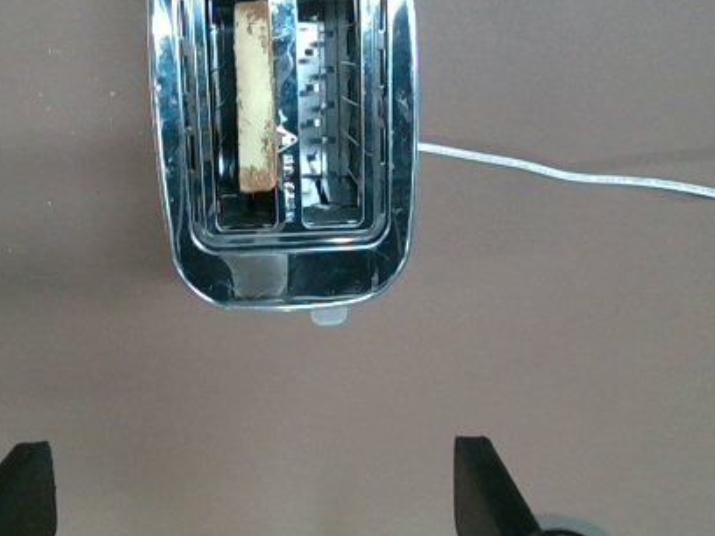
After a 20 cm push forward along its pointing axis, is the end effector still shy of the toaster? Yep.
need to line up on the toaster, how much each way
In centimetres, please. Jog 0 cm to the right and 9 cm up.
